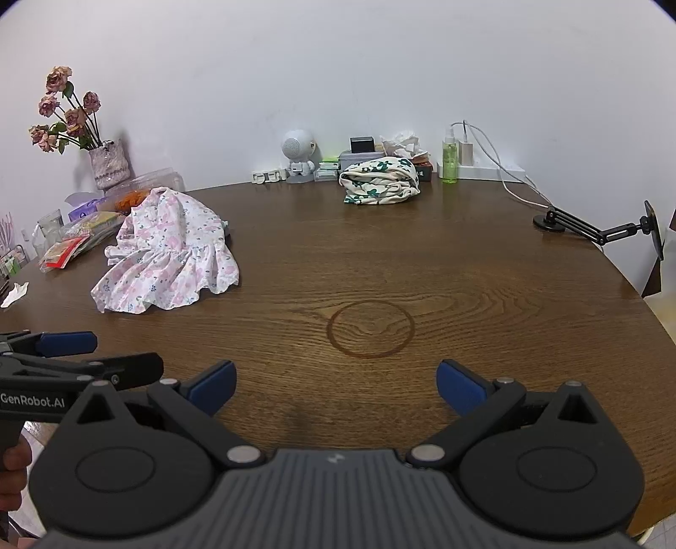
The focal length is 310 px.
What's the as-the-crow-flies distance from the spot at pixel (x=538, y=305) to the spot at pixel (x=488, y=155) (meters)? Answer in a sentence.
The vector from the spot at pixel (x=538, y=305) to the spot at pixel (x=488, y=155) has a length of 0.534 meters.
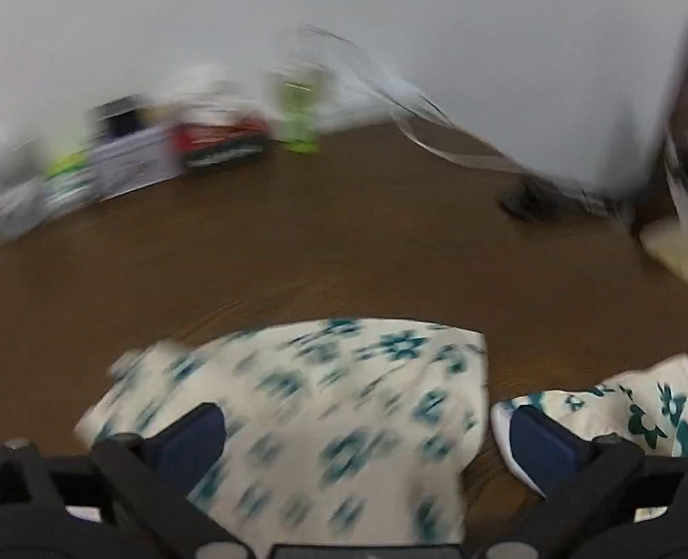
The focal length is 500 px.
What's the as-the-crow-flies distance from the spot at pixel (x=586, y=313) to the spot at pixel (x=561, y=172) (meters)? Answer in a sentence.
The vector from the spot at pixel (x=586, y=313) to the spot at pixel (x=561, y=172) has a length of 0.704 meters.
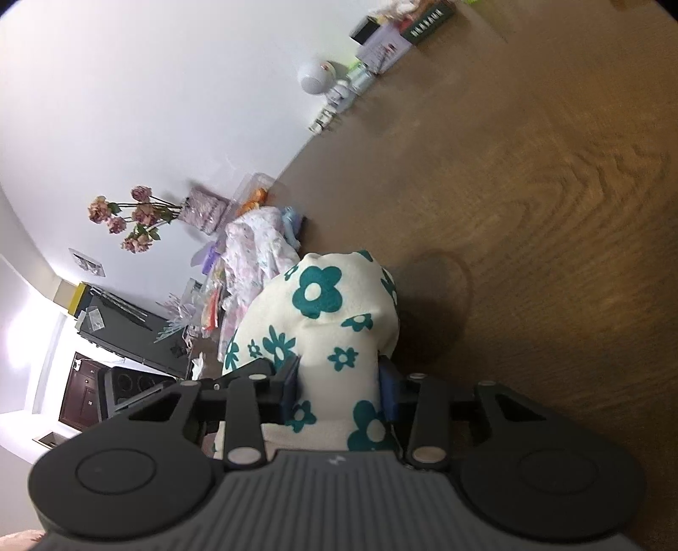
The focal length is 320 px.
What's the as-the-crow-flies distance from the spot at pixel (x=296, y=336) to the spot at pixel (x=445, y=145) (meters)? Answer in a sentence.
The vector from the spot at pixel (x=296, y=336) to the spot at pixel (x=445, y=145) has a length of 0.213 meters.
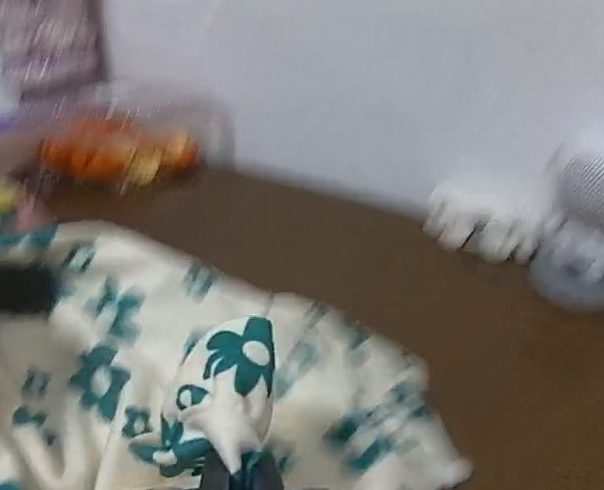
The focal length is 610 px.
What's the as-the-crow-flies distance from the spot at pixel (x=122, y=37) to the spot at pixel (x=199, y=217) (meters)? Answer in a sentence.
The vector from the spot at pixel (x=122, y=37) to the spot at pixel (x=199, y=217) has a length of 0.338 meters.
